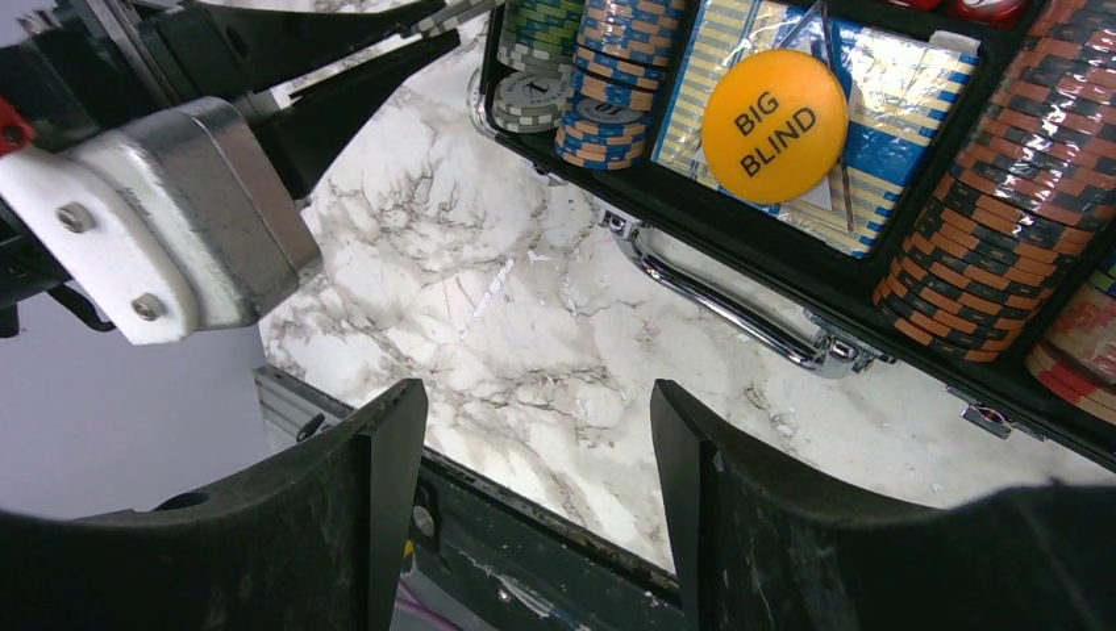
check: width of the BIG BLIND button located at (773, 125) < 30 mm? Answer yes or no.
no
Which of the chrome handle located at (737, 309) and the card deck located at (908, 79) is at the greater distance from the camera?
the chrome handle
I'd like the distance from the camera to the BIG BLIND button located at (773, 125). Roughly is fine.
approx. 186 mm
